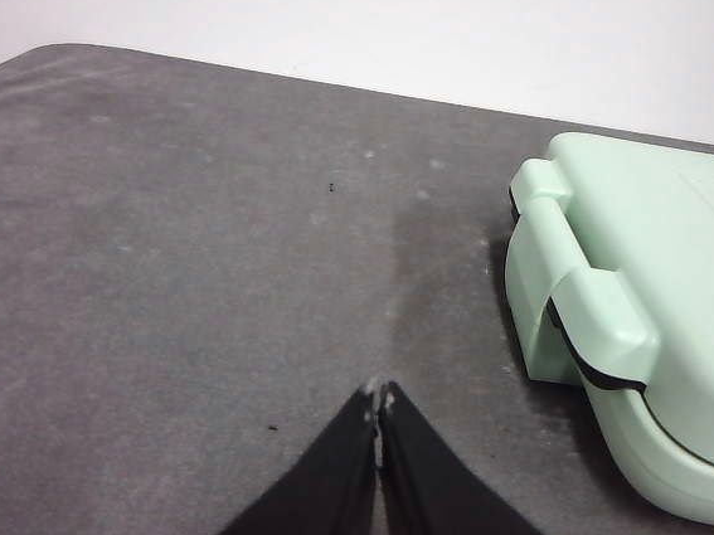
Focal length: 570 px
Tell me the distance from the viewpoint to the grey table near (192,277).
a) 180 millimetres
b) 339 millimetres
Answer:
b
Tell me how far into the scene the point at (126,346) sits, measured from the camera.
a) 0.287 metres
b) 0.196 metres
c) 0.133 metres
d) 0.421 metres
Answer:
a
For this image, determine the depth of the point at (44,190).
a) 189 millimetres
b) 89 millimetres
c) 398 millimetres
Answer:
c
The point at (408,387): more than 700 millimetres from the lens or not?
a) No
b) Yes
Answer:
a
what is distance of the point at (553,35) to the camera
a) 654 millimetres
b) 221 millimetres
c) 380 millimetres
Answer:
a
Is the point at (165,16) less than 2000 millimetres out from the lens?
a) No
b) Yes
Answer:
b
